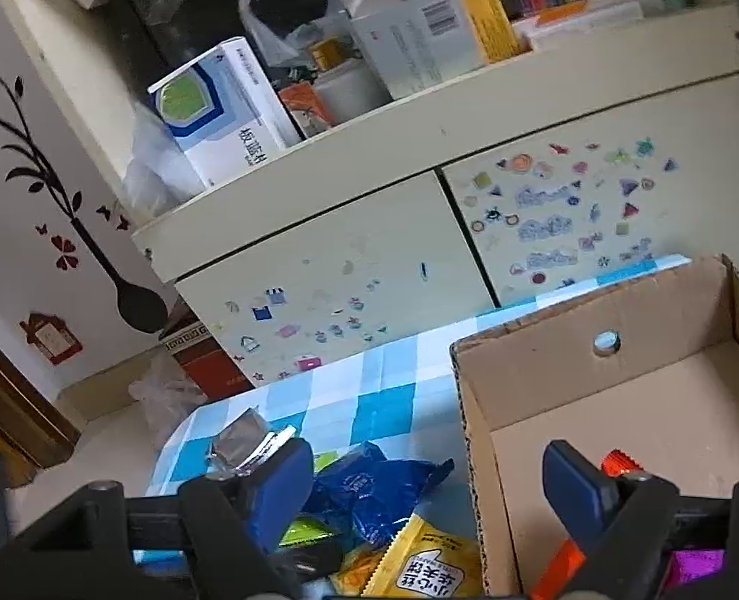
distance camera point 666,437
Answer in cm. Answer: 27.9
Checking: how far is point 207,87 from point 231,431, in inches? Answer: 11.6
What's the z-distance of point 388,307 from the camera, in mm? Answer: 473
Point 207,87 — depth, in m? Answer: 0.400
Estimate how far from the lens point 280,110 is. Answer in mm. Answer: 434
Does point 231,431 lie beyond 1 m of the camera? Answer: Nope.
